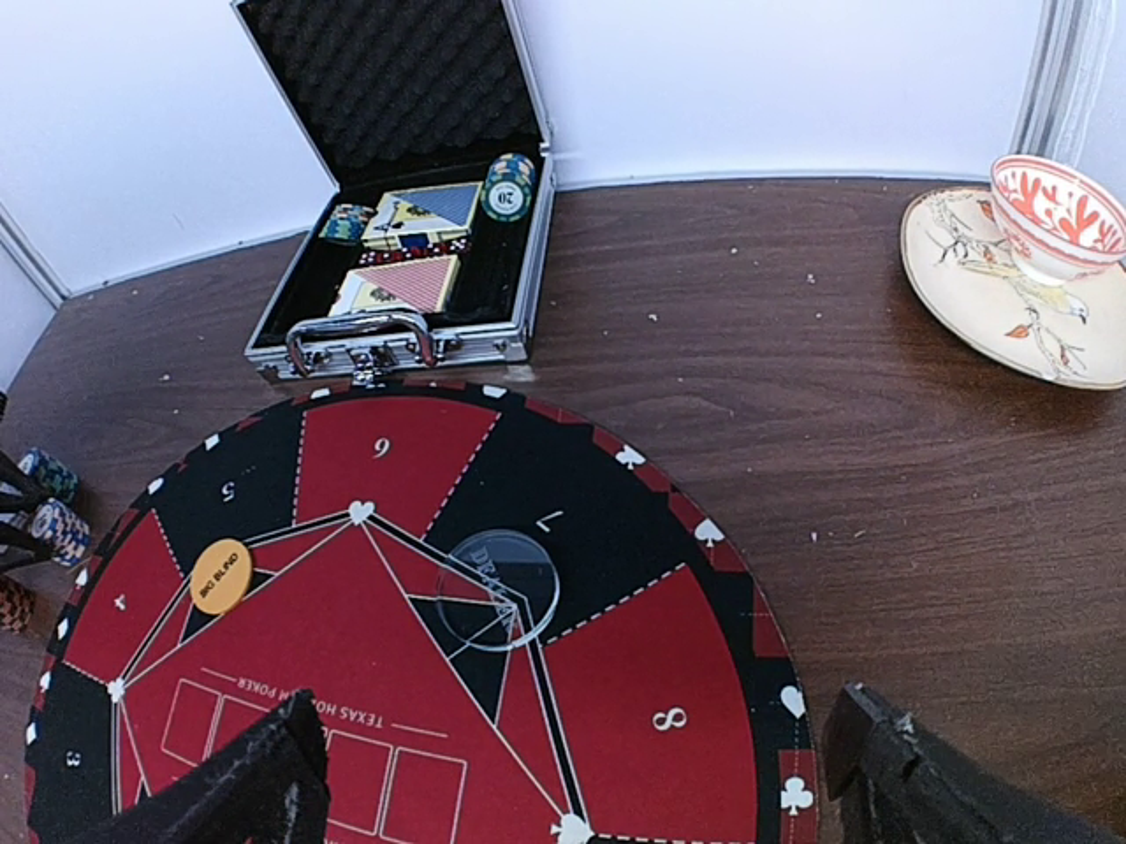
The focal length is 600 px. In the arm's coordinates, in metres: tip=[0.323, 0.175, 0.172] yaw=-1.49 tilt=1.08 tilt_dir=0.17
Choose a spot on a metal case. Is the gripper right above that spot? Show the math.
Metal case: at (370, 343)
Spot straight below the gripper: (649, 780)
Error right in the image ≈ -0.151 m
Error up in the image ≈ 0.245 m
Image right, in the arm's axes = (cos(yaw), sin(yaw)) = (cos(-1.49), sin(-1.49)) = (0.081, -0.997)
Image up, in the arm's axes = (-sin(yaw), cos(yaw)) = (0.997, 0.081)
Move = error right × image right + error up × image up = -0.151 × (0.081, -0.997) + 0.245 × (0.997, 0.081) = (0.232, 0.170) m
New position = tip + move = (0.323, 0.175) + (0.232, 0.170) = (0.555, 0.345) m
Length of the move = √(0.232² + 0.170²) = 0.288 m
Lined up (within 0.02 m)? 0.288 ≥ 0.02, so no
